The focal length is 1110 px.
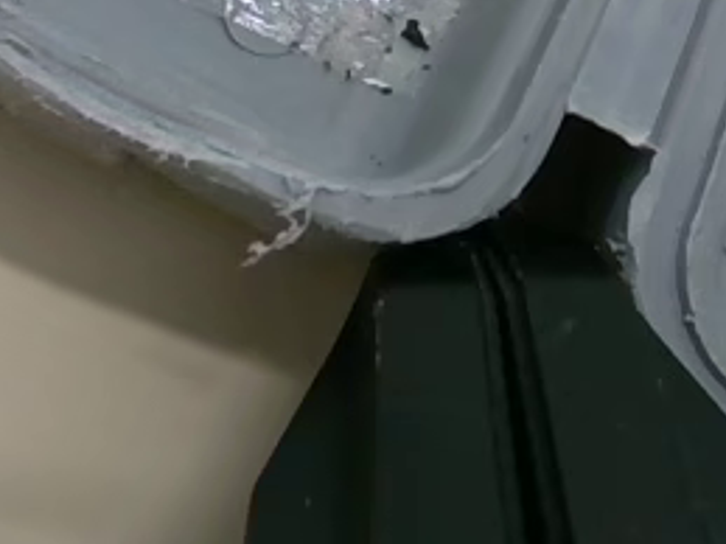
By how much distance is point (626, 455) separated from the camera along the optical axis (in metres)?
0.064

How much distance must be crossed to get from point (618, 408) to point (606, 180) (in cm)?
2.5

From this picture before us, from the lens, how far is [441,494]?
62mm

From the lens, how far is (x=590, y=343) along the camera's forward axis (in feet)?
0.231

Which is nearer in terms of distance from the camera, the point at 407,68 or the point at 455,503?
the point at 455,503

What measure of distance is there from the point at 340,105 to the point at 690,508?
4.6 cm

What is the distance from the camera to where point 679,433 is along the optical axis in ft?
0.217

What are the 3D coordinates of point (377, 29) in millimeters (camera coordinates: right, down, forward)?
(1, -22, 97)

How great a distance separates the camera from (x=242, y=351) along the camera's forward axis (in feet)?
0.325

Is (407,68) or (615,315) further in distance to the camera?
(407,68)

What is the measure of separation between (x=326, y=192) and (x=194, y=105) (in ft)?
0.039

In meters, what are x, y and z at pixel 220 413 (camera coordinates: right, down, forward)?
(-0.013, 0.012, 0.097)

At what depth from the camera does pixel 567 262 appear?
78 millimetres

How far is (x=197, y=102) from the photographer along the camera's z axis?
7.9cm

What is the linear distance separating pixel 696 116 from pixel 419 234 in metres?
0.026

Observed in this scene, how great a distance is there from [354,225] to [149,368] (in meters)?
0.029

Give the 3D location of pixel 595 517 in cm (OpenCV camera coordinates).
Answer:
(1.3, 1.3, 6.1)

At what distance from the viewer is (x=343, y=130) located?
92 millimetres

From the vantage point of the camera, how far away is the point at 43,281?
0.312 ft

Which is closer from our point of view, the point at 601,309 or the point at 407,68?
the point at 601,309

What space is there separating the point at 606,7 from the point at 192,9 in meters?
0.035
